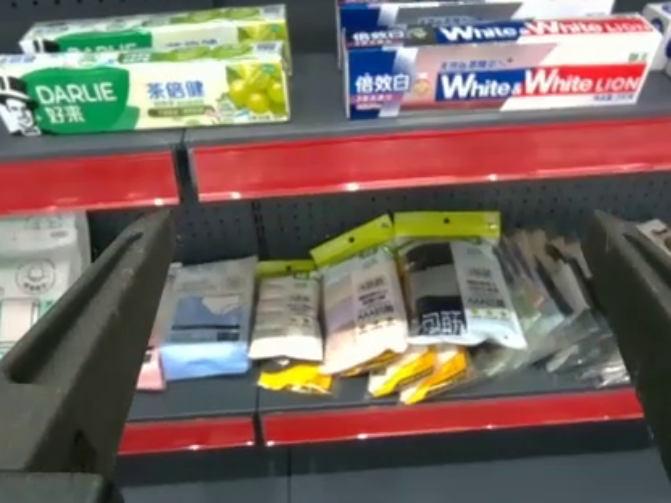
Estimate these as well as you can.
> Find the distance between pixel 360,361 and the camera.
[A] 159 centimetres [B] 44 centimetres [C] 104 centimetres [D] 67 centimetres
[D] 67 centimetres
> Would you say pixel 342,113 or pixel 447,331 is farther from the camera?
[A] pixel 342,113 [B] pixel 447,331
[B] pixel 447,331
> Measure how far pixel 342,113 and pixel 33,224 are from each other.
[A] 148 centimetres [B] 90 centimetres [C] 54 centimetres
[C] 54 centimetres
> What's the camera's distance to pixel 378,500?
[A] 143 centimetres [B] 96 centimetres
[B] 96 centimetres
